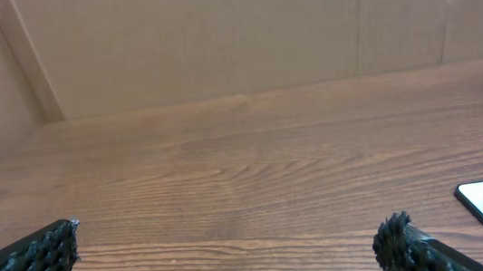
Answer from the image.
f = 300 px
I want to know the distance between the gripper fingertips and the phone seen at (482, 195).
My estimate: 0.313 metres.
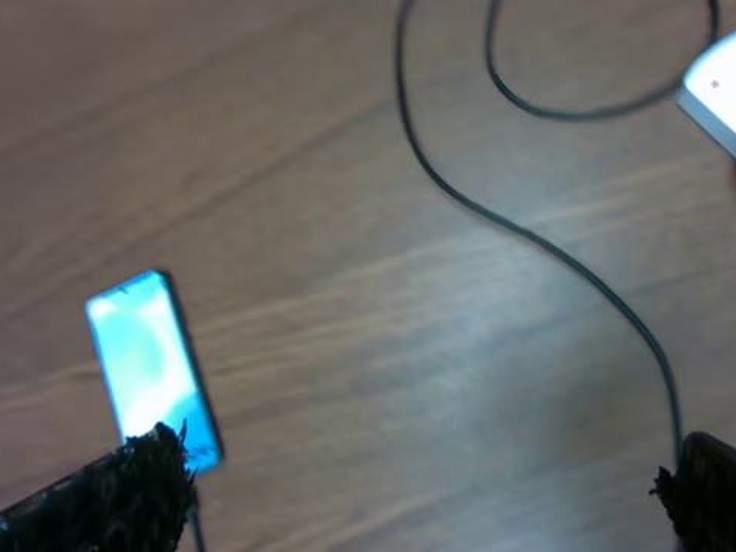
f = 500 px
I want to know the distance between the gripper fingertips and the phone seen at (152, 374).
My estimate: 0.364 metres.
